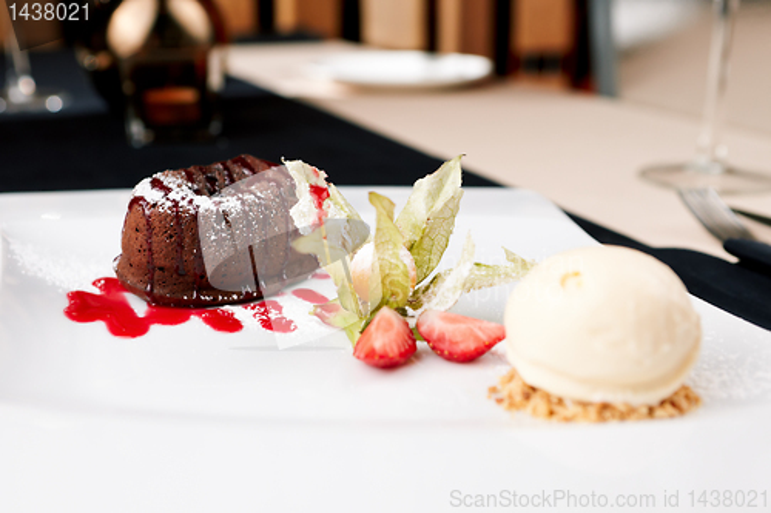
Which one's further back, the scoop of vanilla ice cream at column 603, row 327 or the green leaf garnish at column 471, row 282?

The green leaf garnish

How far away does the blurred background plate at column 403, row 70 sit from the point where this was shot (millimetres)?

912 millimetres

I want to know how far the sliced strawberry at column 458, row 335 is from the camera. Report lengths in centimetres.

35.7 centimetres

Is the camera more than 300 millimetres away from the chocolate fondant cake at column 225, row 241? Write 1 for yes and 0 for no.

1

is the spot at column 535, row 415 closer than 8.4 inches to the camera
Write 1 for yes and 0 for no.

0

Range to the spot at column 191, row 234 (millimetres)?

431 millimetres

